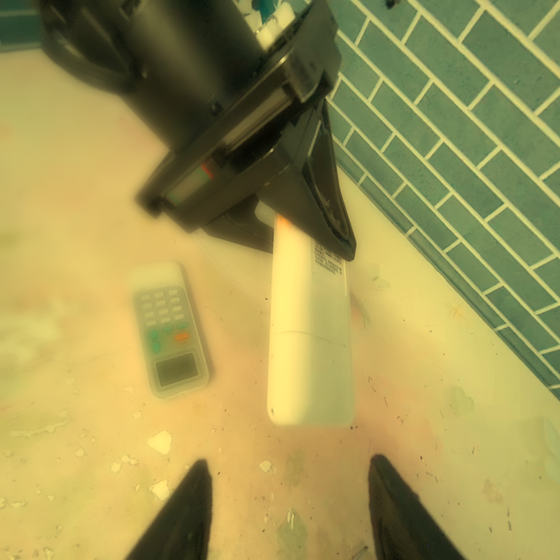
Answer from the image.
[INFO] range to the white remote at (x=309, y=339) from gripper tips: 6cm
